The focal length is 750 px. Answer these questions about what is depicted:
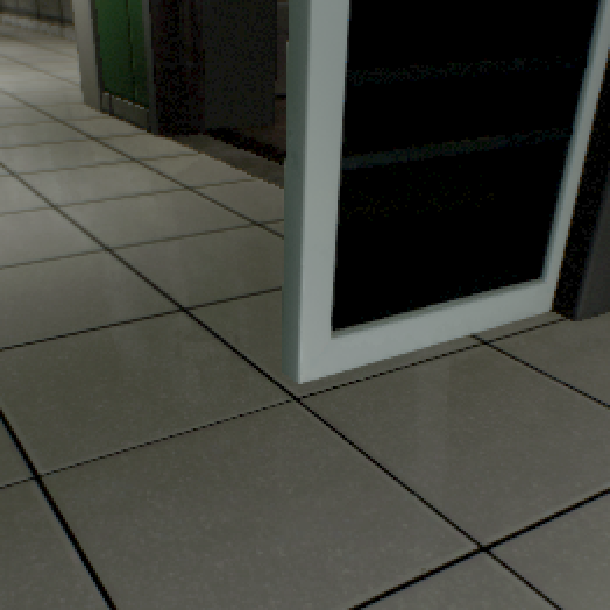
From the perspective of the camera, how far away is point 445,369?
1560mm

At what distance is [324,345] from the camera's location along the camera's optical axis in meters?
1.48

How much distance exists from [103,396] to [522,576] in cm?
83

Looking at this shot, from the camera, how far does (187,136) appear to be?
3696 millimetres

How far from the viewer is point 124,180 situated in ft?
9.55

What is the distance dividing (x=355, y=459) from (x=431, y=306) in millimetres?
521

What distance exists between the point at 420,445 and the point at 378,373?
0.27m

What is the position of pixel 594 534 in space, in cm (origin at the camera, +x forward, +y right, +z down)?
(108, 43, 34)

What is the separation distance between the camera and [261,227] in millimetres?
2422

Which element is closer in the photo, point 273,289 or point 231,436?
point 231,436

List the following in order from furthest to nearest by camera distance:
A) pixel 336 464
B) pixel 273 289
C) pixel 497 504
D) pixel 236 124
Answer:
pixel 236 124, pixel 273 289, pixel 336 464, pixel 497 504

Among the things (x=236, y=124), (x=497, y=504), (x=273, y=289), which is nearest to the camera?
(x=497, y=504)

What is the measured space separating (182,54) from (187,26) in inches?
4.5

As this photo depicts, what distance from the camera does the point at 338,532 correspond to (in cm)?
106

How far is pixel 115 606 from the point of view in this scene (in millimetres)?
909

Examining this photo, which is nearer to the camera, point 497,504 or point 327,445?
point 497,504

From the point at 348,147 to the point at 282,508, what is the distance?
2.15 feet

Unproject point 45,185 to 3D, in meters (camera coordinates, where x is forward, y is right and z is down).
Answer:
(2.82, -0.96, -0.42)

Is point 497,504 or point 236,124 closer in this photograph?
point 497,504

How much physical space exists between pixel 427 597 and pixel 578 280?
3.44ft

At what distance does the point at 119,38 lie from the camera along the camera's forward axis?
3.86 metres

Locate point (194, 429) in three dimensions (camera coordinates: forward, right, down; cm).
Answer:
(131, -20, 23)

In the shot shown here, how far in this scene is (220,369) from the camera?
5.01 feet
